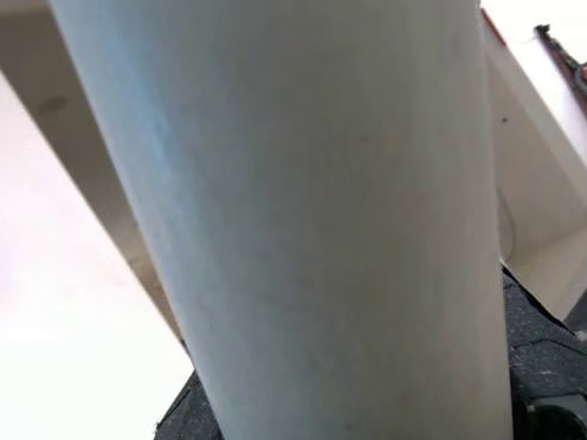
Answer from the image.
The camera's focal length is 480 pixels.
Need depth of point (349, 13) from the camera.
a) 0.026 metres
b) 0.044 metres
b

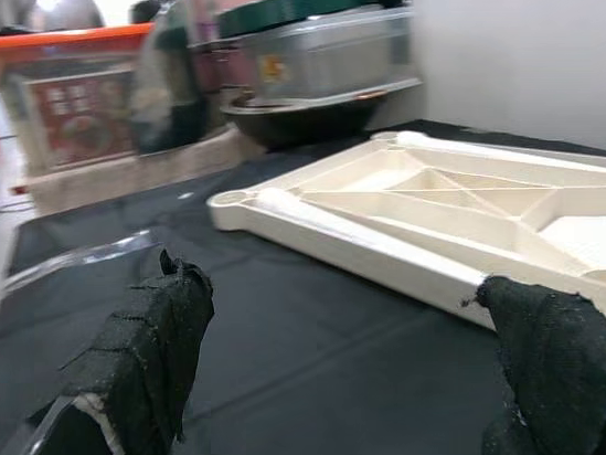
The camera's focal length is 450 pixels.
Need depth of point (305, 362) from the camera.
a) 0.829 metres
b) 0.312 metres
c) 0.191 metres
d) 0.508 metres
b

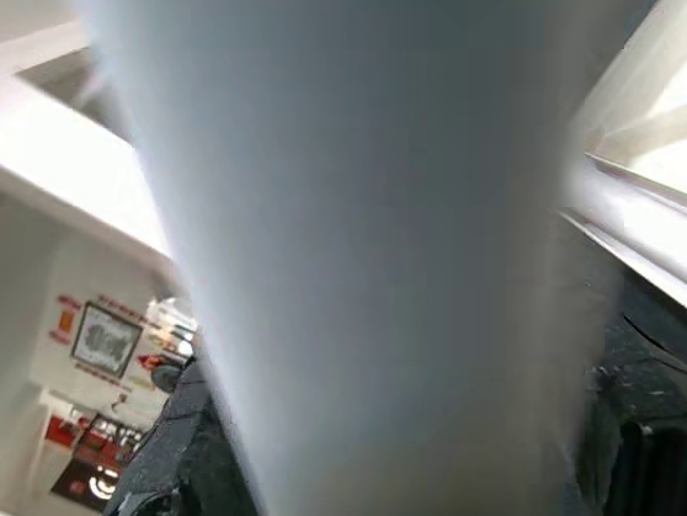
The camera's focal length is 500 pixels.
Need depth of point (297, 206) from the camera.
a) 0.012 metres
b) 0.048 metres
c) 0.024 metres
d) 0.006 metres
b

